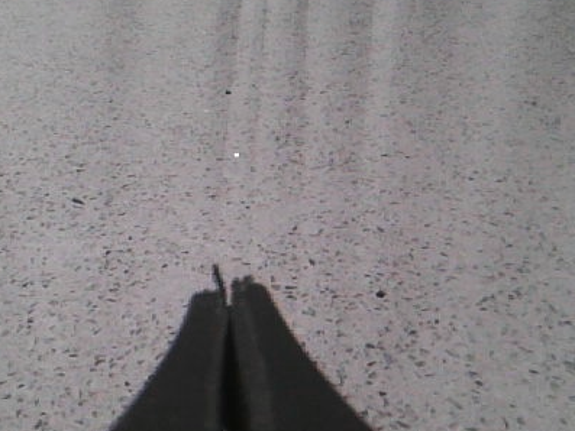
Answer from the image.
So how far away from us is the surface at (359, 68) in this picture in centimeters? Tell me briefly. 40.6 cm.
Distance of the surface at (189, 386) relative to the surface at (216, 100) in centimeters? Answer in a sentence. I get 29.5 cm.
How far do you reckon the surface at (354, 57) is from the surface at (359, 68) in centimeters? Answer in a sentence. The distance is about 1.9 cm.
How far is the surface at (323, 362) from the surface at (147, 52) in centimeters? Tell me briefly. About 27.2 cm apart.
